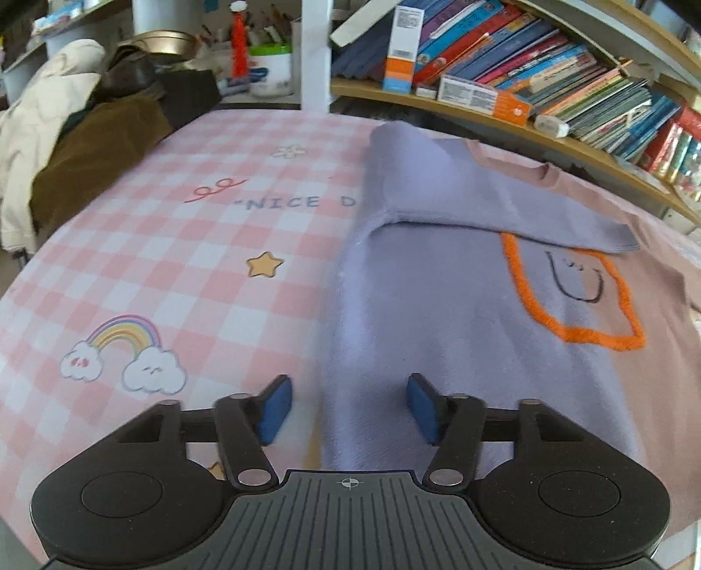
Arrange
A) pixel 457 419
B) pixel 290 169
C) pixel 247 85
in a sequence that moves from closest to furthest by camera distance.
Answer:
pixel 457 419 < pixel 290 169 < pixel 247 85

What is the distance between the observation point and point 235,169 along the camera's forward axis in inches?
12.09

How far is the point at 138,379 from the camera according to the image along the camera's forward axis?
15.7 centimetres

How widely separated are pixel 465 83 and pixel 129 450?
53.2 centimetres

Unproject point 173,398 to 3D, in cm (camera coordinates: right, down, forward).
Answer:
(-9.7, 5.2, 15.3)

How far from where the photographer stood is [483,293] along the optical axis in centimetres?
20.4

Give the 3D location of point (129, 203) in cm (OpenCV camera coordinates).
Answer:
(-22.7, -10.1, 26.7)

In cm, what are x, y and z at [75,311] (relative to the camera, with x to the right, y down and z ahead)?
(-20.7, 0.7, 18.1)

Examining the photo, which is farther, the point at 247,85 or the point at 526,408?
the point at 247,85

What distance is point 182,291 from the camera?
200mm

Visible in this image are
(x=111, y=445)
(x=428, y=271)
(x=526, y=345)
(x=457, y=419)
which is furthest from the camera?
(x=428, y=271)

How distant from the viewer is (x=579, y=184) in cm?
34.9

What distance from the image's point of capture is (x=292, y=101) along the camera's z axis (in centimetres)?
49.5

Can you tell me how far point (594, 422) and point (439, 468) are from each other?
151mm

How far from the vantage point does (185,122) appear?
0.41 m

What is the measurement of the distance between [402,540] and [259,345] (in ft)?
0.49

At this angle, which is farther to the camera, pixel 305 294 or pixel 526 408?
pixel 305 294

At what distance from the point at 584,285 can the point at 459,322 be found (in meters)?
0.13

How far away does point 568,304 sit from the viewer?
19.6 centimetres

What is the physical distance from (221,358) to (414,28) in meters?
0.47

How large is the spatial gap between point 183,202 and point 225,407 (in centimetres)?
24.6

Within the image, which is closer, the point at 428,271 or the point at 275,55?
the point at 428,271

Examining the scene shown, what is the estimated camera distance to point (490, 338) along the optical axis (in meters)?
0.18
